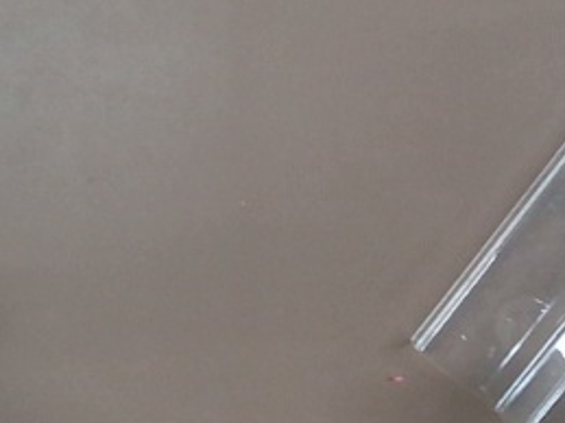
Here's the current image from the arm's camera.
[INFO] the spot at pixel (x=25, y=391) distance from viewpoint: 643 millimetres
[INFO] the spot at pixel (x=217, y=240) depth estimate: 623 millimetres
[INFO] the spot at pixel (x=107, y=312) / the spot at pixel (x=42, y=118) distance: 145 millimetres
[INFO] camera depth of the spot at pixel (x=112, y=402): 637 millimetres
[INFO] real distance the spot at pixel (x=496, y=162) to the spot at pixel (x=217, y=240): 205 millimetres
[INFO] the spot at pixel (x=42, y=118) camera distance: 626 millimetres
[INFO] the spot at pixel (x=212, y=7) camera range: 610 millimetres
[INFO] the spot at pixel (x=496, y=162) depth estimate: 602 millimetres
